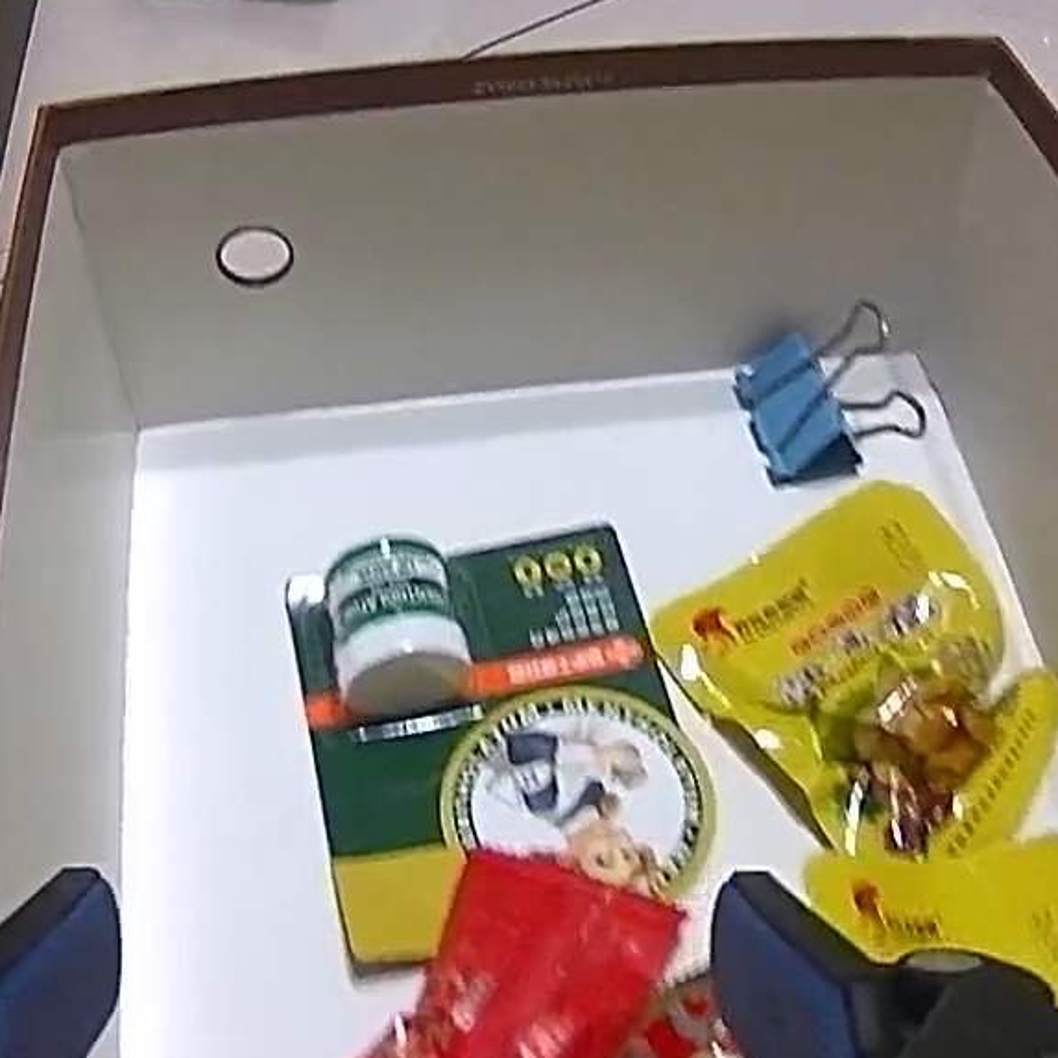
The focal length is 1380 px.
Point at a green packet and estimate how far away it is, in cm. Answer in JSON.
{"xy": [536, 793], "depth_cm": 31.9}
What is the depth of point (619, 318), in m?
0.379
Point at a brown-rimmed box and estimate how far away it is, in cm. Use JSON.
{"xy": [536, 76], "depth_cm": 31.3}
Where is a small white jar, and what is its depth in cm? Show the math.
Location: (392, 630)
Endpoints: (377, 540), (412, 716)
Size in pixels = √((412 − 377)² + (716 − 540)²) = 179 px
Physical size ≈ 4.3 cm
Depth = focal length × physical size / size in pixels = 1380 × 4.3 / 179 = 33.2 cm
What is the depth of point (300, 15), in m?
0.545
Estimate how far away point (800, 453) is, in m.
0.369
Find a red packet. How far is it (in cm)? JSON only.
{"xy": [517, 1033], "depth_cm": 26.5}
